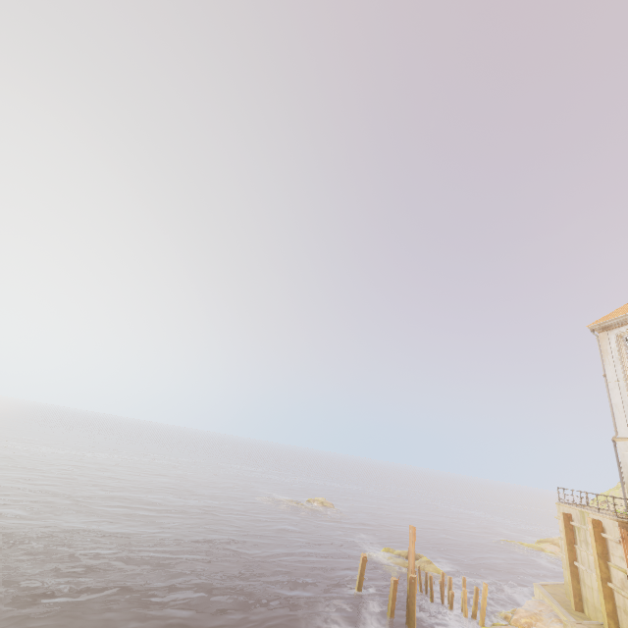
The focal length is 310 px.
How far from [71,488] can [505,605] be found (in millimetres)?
49885

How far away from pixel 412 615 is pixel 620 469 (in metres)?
16.8

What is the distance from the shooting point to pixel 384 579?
91.1 feet

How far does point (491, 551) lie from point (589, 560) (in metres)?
35.2

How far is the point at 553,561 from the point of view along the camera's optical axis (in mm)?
44281

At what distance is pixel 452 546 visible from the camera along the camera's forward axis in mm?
45031

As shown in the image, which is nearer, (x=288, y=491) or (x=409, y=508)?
(x=288, y=491)

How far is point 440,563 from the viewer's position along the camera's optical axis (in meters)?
35.6

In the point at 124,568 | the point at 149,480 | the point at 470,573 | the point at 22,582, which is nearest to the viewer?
the point at 22,582

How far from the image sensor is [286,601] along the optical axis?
69.9ft

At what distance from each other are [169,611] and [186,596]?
7.04 feet

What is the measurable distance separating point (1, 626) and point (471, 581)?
3692 centimetres

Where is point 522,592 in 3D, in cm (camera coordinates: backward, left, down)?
(-3102, -2060, 2748)

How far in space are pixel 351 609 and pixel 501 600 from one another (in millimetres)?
16419

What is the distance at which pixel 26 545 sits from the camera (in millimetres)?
22891

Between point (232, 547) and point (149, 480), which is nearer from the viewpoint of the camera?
point (232, 547)

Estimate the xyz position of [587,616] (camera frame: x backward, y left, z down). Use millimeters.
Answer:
(-18234, -15870, 17579)

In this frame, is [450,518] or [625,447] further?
[450,518]

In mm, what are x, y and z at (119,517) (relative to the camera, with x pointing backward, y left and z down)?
(-32438, 20121, 21034)

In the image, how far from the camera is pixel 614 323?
23.4 meters

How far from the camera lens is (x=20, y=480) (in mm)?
40188

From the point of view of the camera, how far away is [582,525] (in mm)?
19156

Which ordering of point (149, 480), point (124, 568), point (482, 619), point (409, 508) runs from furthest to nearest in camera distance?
point (409, 508)
point (149, 480)
point (124, 568)
point (482, 619)
